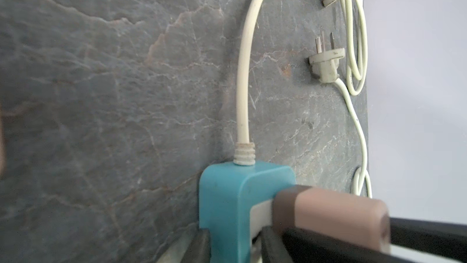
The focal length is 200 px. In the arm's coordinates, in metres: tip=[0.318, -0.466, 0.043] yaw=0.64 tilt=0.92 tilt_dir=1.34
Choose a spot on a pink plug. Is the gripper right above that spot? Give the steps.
Pink plug: pixel (333, 215)
Where the gripper would land: (230, 241)
Offset right in the picture ≈ 0.018 m
Offset up in the picture ≈ 0.016 m
Picture right, in the arm's axes = (cos(yaw), sin(yaw)) = (cos(0.64), sin(0.64)) = (0.802, 0.597)
Picture up, in the arm's axes = (-sin(yaw), cos(yaw)) = (-0.597, 0.802)
Move = offset right * picture right + offset up * picture up = 0.018 * (0.802, 0.597) + 0.016 * (-0.597, 0.802) = (0.005, 0.024) m
Target = tip + move = (0.318, -0.466) + (0.005, 0.024) = (0.323, -0.442) m
Distance to move = sqrt(0.005^2 + 0.024^2) = 0.025 m
Lined up (within 0.02 m)? 0.025 >= 0.02, so no
